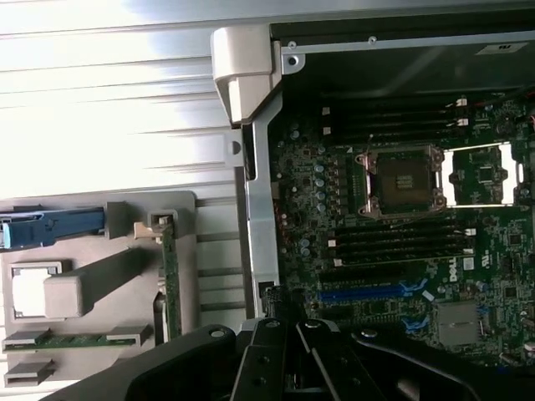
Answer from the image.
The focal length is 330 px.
<question>Would the CPU socket be on the right or left hand side of a person facing the camera head-on?</question>
<answer>left</answer>
<question>To hold on to the part of the motherboard at 402,195 with a single half-width crop, which side should I cut away, left or right?</question>
<answer>left</answer>
